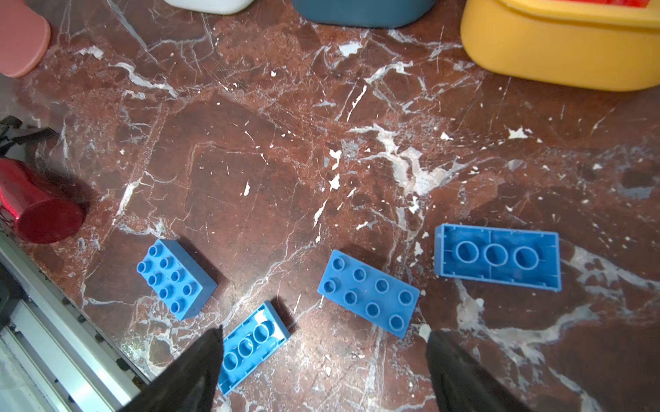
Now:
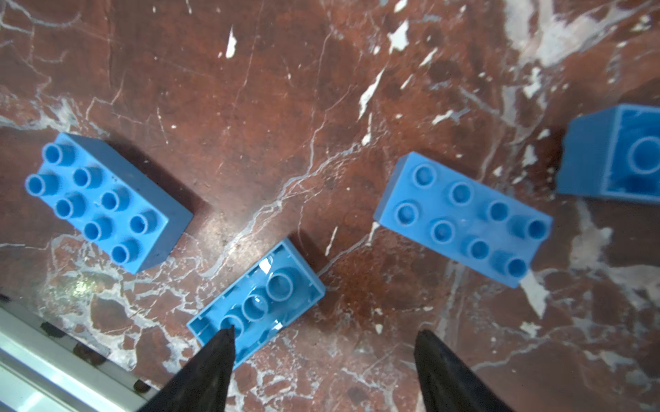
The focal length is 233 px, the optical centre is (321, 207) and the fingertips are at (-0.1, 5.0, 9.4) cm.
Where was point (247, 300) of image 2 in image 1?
[241, 342]
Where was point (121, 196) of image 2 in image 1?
[181, 274]
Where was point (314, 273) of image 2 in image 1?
[284, 326]
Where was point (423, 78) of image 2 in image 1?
[349, 204]
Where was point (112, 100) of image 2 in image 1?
[184, 218]
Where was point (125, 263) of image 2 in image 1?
[176, 313]
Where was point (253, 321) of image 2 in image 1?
[244, 357]
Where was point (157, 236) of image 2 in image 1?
[195, 297]
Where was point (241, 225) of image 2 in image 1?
[243, 291]
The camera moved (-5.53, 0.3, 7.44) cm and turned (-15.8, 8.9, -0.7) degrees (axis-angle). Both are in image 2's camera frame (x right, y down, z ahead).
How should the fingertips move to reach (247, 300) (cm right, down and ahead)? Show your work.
Same point in image 1: (241, 342)
Lens distortion: small
Corrected for the turn = (241, 342) rotated by (15.8, -8.9, 0.7) degrees = (208, 271)
Shift in x = 208 − 247 = -39 px
Pixels from centre = 208 − 321 = -113 px
Depth = (focal length × move right − pixels from centre × move ahead) ÷ shift = (233 × (-5.53) − (-113) × 7.44) ÷ (-39) = (-1288.49 − (-840.72)) ÷ (-39) = -447.77 ÷ (-39) = 11.5 cm
Right of the camera ≈ -3.7 cm
Down from the camera ≈ 4.3 cm
Offset = (right, down, depth) − fingertips = (-3.7, 4.3, 11.5) − (-0.1, 5.0, 9.4) = (-3.6, -0.7, 2.1) cm
Between the fingers? no
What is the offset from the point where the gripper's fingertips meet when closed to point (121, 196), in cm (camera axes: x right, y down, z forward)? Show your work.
Same point in image 1: (181, 274)
Lens distortion: small, but non-square pixels can throw off triangulation
Estimated depth ≈ 10.4 cm
Right of the camera = (x − centre x) × depth ÷ focal length = (121 − 321) × 10.4 ÷ 233 = -8.9 cm
Down from the camera = (y − centre y) × depth ÷ focal length = (196 − 207) × 10.4 ÷ 233 = -0.5 cm
Offset = (right, down, depth) − fingertips = (-8.9, -0.5, 10.4) − (-0.1, 5.0, 9.4) = (-8.8, -5.5, 1.0) cm
Between the fingers? no
